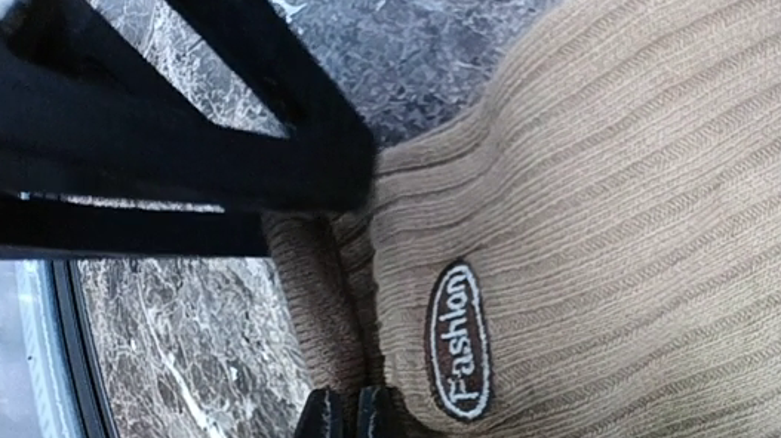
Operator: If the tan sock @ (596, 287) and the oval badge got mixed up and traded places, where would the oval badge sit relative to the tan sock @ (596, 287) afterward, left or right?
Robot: Right.
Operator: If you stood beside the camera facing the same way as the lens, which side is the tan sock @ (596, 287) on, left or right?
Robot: Right.
